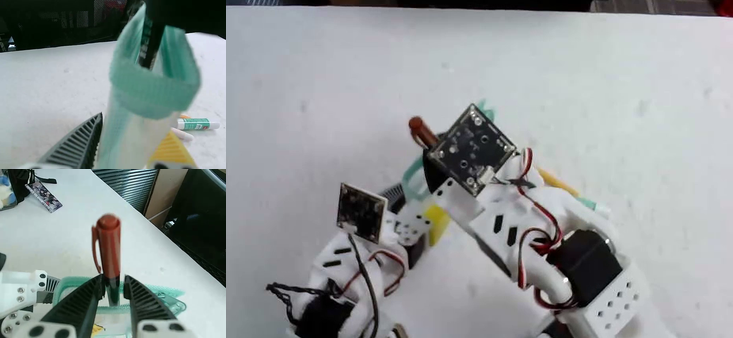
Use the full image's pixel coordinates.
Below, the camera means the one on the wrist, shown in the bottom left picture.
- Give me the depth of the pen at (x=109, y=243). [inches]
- Roughly 3.9 in from the viewpoint.
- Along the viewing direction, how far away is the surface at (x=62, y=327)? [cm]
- Maybe 7.4 cm.
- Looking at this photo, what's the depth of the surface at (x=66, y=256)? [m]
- Close to 0.405 m.
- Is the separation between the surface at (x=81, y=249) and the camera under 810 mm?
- yep
